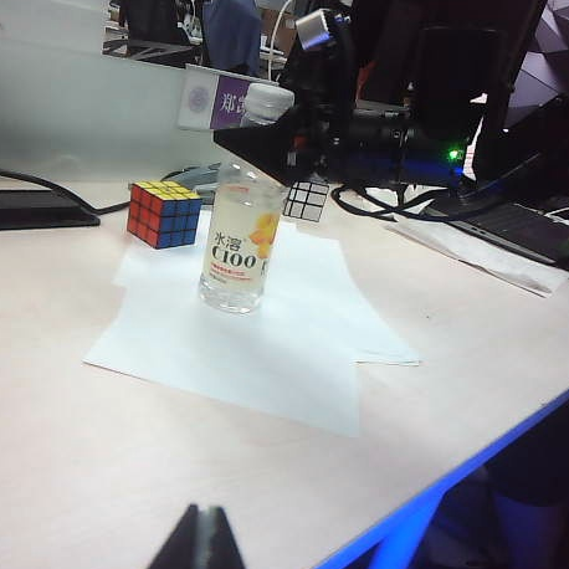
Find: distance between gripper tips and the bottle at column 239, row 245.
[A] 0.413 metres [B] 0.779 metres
A
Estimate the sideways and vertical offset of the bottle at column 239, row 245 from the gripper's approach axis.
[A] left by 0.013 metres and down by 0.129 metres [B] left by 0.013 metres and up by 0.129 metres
A
